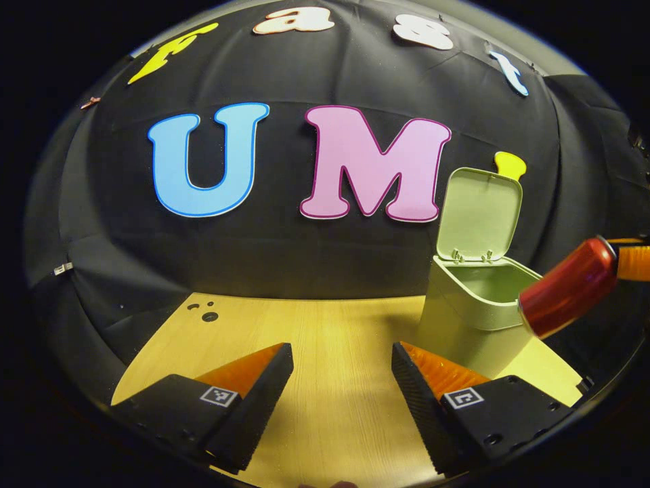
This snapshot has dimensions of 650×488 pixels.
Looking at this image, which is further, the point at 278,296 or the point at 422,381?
the point at 278,296

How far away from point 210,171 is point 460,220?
0.547m

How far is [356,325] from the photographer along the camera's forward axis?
536 mm

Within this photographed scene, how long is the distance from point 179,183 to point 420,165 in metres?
0.592

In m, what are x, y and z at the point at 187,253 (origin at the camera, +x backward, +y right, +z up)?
(-0.556, -0.411, -0.027)

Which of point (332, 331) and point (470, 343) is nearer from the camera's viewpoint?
point (470, 343)

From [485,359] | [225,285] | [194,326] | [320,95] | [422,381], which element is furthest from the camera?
[225,285]

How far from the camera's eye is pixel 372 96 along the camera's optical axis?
372 millimetres

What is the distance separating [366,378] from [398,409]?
0.345ft

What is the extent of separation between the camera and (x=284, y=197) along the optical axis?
48.6 centimetres

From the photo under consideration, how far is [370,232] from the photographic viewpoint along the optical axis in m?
0.532

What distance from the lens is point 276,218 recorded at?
51.2 cm

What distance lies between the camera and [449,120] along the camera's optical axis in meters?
0.391

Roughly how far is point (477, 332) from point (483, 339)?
17 millimetres

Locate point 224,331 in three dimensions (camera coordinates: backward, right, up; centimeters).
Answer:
(-49.4, -27.4, -26.0)

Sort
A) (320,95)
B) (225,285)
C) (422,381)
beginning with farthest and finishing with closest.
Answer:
(225,285), (320,95), (422,381)

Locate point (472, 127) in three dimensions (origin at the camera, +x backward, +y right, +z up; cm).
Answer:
(-39.4, 38.2, 35.7)

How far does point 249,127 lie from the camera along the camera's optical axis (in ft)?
1.300

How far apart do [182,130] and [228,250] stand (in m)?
0.389

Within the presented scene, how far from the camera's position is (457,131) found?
0.404 metres

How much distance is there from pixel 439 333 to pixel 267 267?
464 millimetres

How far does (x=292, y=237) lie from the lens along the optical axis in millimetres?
539
